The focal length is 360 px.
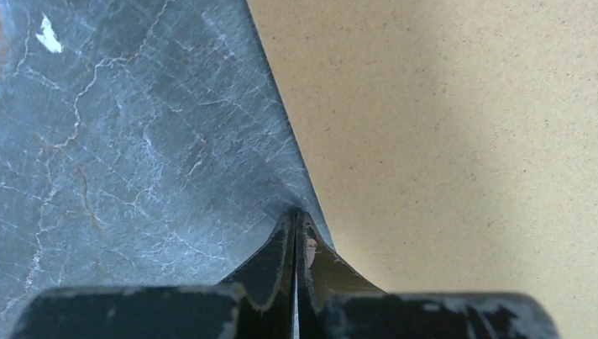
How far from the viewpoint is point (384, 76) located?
0.390ft

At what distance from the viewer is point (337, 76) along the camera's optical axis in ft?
0.39

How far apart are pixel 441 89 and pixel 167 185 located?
106 mm

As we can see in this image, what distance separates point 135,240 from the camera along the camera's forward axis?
15.5 centimetres

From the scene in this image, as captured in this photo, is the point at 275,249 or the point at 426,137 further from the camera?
the point at 426,137

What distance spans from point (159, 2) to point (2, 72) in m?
0.06

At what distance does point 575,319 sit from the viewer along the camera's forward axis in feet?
0.58

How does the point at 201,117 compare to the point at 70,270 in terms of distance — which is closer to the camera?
the point at 201,117

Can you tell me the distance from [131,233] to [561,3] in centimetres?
17.4

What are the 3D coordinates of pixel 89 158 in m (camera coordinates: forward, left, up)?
(0.136, 0.078, 0.004)

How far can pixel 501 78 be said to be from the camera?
11.9 centimetres

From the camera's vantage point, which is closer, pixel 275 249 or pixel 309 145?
pixel 275 249

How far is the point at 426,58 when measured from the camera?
0.12 meters

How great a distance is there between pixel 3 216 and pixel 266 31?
132 millimetres

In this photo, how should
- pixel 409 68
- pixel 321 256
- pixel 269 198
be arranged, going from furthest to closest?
pixel 269 198, pixel 409 68, pixel 321 256

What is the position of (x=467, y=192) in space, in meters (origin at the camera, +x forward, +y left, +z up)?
(0.141, -0.066, -0.009)

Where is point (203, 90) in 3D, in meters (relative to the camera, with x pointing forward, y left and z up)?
(0.123, 0.032, 0.027)

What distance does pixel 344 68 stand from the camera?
0.387ft

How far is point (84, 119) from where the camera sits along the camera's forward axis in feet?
0.42

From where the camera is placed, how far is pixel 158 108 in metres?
0.13

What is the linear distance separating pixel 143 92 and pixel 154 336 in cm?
10.9

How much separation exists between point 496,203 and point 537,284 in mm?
56

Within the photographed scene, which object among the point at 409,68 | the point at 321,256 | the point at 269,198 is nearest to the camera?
the point at 321,256
